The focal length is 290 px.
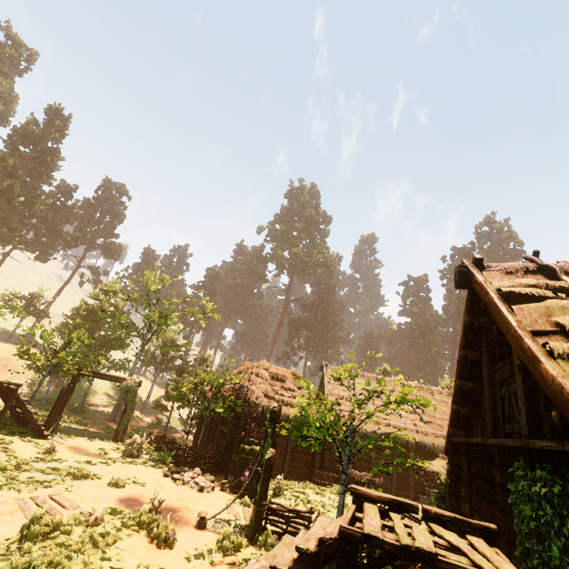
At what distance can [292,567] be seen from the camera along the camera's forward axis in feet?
13.0

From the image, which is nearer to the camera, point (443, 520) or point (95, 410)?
point (443, 520)

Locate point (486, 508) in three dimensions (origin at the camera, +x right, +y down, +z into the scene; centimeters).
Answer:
(427, 475, 611)

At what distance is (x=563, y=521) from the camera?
3412 mm

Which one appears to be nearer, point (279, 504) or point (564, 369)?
point (564, 369)

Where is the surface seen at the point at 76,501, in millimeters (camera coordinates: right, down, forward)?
(-5985, 6244, 8368)

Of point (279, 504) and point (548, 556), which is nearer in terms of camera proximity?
point (548, 556)

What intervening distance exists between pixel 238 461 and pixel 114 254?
47956 mm

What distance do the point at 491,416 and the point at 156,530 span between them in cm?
869

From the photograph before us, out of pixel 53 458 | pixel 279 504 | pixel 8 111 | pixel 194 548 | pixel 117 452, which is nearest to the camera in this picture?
pixel 194 548

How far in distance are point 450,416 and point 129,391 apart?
1835 centimetres

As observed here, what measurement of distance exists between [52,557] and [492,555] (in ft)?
24.3

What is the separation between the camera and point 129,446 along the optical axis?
1695cm

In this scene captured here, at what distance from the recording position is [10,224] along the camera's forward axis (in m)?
40.5

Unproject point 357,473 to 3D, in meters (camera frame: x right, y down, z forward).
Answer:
(4.30, 11.10, 17.00)

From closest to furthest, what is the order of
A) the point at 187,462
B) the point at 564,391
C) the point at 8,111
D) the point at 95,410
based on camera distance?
the point at 564,391 < the point at 187,462 < the point at 95,410 < the point at 8,111

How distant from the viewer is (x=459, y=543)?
4.04 meters

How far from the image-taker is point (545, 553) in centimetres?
372

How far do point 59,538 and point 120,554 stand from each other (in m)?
1.39

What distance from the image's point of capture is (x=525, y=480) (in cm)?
425

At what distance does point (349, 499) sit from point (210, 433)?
929 cm

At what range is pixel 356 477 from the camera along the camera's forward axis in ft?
54.2

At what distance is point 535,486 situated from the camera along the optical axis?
4.00 metres
